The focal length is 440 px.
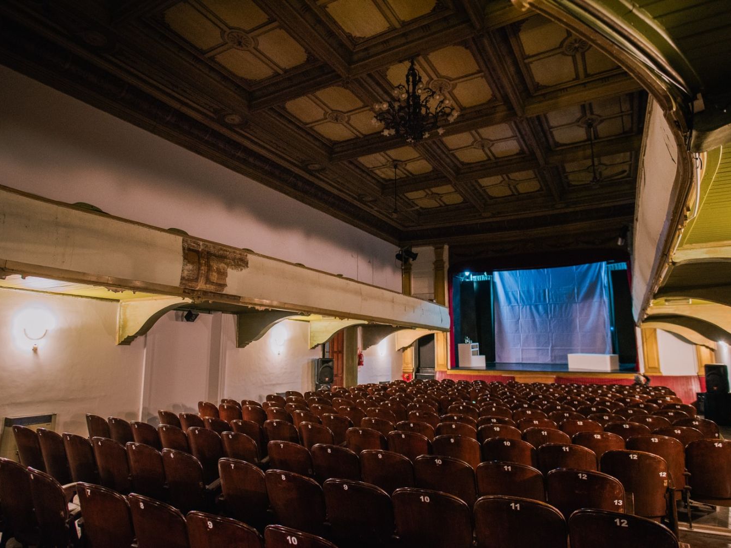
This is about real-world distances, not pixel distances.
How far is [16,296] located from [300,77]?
481cm

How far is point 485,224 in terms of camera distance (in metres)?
14.0

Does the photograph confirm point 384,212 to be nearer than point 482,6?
No

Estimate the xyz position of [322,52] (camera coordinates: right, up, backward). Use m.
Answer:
(-0.59, 3.02, -6.03)

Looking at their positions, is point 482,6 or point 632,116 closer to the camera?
point 482,6

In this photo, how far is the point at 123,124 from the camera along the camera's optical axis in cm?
698

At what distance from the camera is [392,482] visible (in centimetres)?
303

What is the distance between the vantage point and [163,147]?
7.61 m

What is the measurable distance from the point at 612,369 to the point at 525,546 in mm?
12258

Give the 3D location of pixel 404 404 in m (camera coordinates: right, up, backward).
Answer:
(0.59, -2.00, -6.77)

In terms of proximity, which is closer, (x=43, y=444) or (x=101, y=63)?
(x=43, y=444)

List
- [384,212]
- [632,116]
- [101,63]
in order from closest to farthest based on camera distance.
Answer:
1. [101,63]
2. [632,116]
3. [384,212]

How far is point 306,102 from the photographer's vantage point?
25.1 ft

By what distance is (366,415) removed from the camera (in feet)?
18.1

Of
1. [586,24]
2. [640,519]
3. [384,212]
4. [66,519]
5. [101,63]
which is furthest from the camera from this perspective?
[384,212]

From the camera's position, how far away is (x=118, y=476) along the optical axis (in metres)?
3.24

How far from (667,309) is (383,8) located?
25.2ft

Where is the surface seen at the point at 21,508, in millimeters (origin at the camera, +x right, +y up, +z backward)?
(-2033, -1389, -2580)

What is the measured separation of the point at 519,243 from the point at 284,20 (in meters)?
10.4

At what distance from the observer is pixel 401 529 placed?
2.26 metres

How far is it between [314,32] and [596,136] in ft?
20.5

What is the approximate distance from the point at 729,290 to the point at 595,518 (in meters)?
5.76

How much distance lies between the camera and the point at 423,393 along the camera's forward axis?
8177mm
